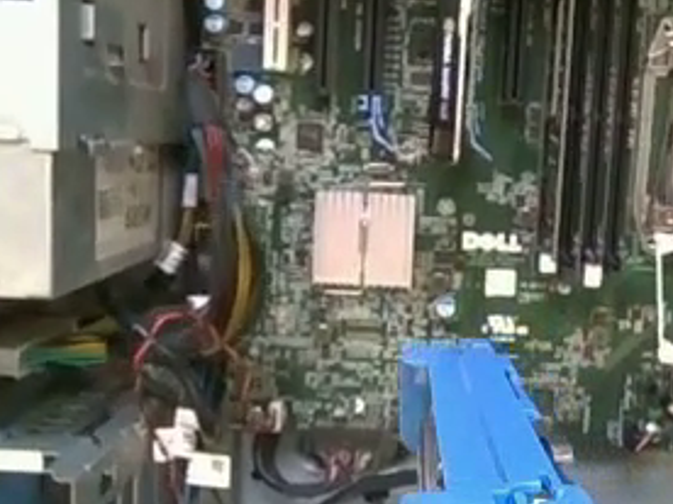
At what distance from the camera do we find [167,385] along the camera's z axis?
1.293 feet

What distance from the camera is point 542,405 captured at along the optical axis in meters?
0.44

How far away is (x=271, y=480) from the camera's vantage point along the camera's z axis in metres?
0.45

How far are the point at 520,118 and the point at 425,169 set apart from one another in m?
0.05

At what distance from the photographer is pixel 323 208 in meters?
0.43

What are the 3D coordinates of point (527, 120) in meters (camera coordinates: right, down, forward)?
(0.086, -0.059, 0.428)

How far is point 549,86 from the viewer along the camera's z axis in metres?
0.42

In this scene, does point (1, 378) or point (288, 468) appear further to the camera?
point (288, 468)

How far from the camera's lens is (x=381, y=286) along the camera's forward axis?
440mm

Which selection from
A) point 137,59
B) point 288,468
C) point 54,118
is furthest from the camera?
point 288,468

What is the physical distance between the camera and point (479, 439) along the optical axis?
0.16 m

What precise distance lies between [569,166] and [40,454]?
248 millimetres

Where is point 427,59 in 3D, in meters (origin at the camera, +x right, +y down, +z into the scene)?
(0.041, -0.085, 0.429)

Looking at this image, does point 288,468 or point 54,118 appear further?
point 288,468

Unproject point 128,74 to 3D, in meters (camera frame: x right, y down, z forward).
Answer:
(-0.074, -0.064, 0.358)

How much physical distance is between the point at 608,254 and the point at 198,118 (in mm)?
187

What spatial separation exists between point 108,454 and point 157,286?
0.339 ft

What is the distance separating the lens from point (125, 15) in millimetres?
352

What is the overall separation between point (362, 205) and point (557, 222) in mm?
87

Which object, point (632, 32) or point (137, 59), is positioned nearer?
point (137, 59)

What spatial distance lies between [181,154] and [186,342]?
9.9 cm

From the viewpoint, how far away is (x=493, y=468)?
14.1 cm

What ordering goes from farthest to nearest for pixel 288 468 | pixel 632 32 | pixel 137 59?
pixel 288 468, pixel 632 32, pixel 137 59
